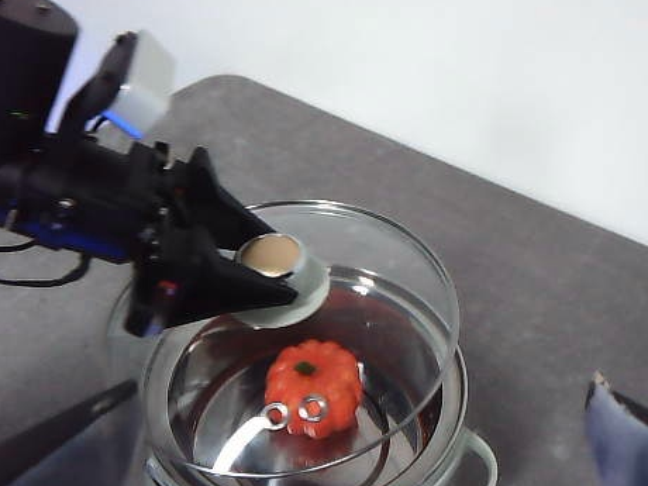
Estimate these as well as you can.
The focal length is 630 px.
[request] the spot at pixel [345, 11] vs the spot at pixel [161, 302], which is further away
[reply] spot at pixel [345, 11]
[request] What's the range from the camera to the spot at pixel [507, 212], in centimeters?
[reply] 83.3
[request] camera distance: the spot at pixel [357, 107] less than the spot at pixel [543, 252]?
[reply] no
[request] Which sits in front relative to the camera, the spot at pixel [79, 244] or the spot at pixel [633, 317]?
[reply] spot at pixel [79, 244]
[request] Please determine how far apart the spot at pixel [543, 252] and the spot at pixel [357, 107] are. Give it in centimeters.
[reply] 37.5
